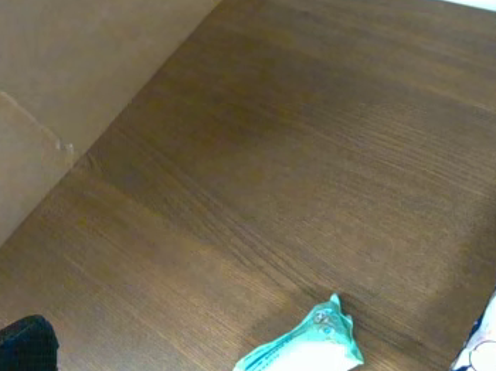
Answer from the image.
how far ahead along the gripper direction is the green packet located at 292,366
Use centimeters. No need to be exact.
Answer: 20
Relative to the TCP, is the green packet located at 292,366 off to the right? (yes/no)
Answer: No.
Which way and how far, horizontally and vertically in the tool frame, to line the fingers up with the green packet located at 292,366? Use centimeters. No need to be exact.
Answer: left 2, down 23
